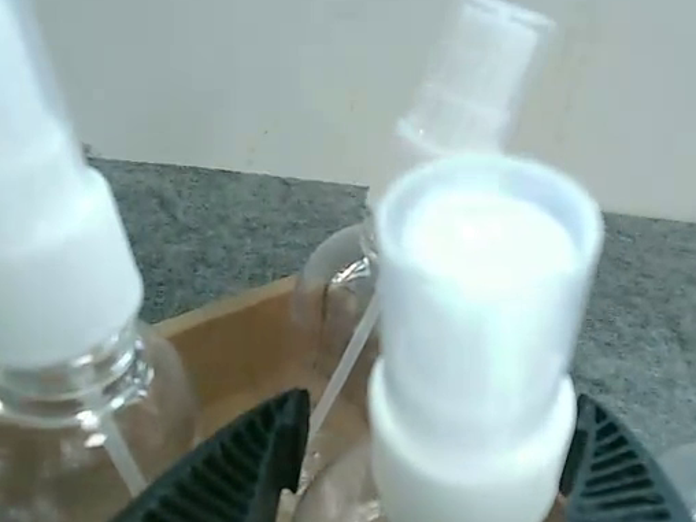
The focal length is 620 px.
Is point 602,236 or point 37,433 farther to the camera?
point 602,236

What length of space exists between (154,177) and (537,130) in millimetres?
191

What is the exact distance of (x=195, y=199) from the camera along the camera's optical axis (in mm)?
285

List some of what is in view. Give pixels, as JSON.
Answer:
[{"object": "capped bottle", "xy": [482, 314]}]

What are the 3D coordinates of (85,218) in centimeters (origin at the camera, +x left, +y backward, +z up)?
(3.0, -7.2, 0.5)

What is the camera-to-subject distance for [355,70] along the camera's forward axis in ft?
0.93

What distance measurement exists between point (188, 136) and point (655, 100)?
0.23m

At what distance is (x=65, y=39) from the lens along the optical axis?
260mm

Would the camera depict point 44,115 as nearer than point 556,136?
Yes

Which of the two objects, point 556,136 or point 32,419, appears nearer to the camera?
point 32,419

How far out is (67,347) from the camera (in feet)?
0.25

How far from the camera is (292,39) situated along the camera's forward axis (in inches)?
10.69

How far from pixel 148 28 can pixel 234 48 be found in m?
0.04

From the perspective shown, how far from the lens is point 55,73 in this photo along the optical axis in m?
0.27

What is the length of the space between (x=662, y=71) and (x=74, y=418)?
312 millimetres

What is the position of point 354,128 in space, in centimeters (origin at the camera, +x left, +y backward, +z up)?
(-0.3, -30.2, 6.4)

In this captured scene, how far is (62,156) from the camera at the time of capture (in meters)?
0.07

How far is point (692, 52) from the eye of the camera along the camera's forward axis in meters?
0.30
